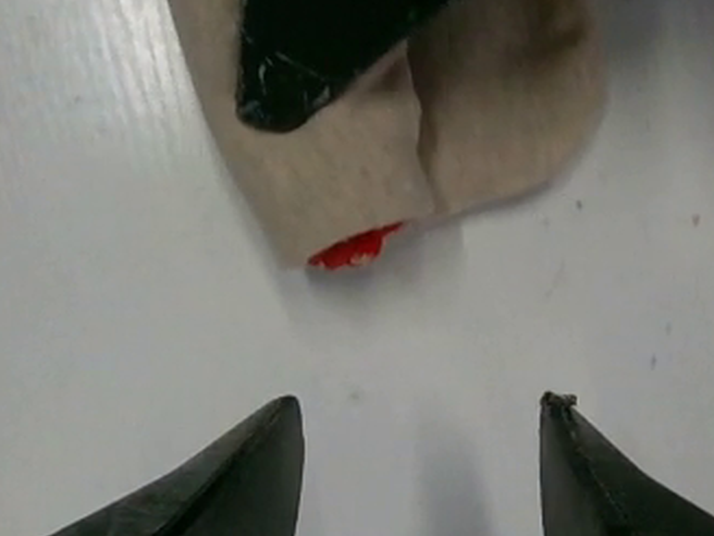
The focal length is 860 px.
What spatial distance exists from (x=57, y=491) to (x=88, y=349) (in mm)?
40

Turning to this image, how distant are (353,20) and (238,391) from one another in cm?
10.3

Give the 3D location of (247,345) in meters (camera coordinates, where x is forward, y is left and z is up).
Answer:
(0.229, 0.029, -0.021)

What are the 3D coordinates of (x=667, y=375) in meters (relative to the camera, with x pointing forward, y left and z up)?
(0.223, -0.084, -0.029)

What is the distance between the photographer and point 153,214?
0.750 ft

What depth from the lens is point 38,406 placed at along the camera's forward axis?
23.4 cm

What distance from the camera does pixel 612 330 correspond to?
8.77 inches

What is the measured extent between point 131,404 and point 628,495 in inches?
6.47

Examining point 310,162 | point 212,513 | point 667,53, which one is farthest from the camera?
point 667,53

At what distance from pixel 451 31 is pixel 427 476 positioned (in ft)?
0.378

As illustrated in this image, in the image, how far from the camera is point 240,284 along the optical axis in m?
0.228

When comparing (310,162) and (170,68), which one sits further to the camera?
(170,68)

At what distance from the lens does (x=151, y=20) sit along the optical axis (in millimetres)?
226

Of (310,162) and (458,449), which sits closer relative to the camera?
(310,162)

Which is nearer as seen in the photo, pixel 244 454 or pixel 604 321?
pixel 244 454

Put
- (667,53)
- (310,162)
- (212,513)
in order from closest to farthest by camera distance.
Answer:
(212,513)
(310,162)
(667,53)

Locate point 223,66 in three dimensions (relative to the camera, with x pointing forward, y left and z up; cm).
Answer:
(20.3, 3.0, 4.6)

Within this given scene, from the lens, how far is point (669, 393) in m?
0.223

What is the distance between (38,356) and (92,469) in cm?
3.3

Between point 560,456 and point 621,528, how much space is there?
30 millimetres

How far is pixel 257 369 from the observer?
0.229 metres

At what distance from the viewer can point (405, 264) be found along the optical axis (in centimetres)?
22.6

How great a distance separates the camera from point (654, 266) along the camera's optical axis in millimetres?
221
